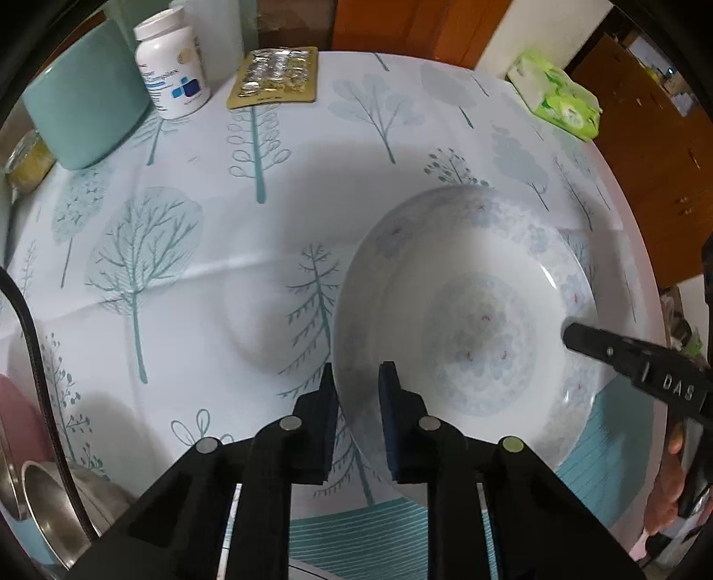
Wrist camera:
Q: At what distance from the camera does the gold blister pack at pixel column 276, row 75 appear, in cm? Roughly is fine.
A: It's about 17 cm away.
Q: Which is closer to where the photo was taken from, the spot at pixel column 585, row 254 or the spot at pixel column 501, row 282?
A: The spot at pixel column 501, row 282 is nearer the lens.
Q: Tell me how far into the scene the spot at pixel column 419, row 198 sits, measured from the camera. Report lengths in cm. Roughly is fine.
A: Maybe 13 cm.
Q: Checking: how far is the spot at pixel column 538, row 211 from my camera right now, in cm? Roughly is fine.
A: 18 cm, roughly.
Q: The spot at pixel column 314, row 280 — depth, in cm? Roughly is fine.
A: Around 14 cm.
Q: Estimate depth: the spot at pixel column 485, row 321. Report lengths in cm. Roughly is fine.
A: Depth: 14 cm.
